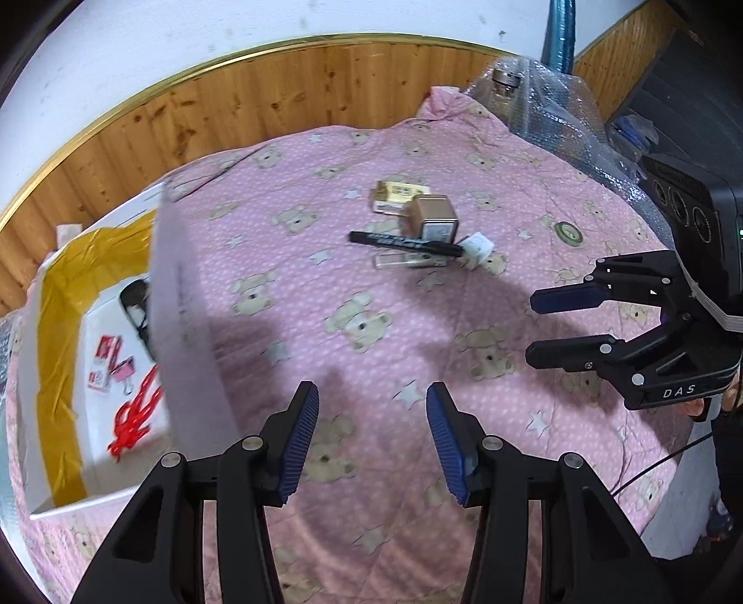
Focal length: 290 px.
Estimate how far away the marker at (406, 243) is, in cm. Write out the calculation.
Actual span ≈ 13.8 cm
Edge pixels: (348, 235), (463, 252)
Span in pixels = √((463 − 348)² + (252 − 235)²) = 116 px
Distance from the camera = focal length × actual span / span in pixels = 290 × 13.8 / 116 = 34.5 cm
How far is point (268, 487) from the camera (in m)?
0.064
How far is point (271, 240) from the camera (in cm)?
34.3
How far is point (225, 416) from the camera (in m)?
0.201
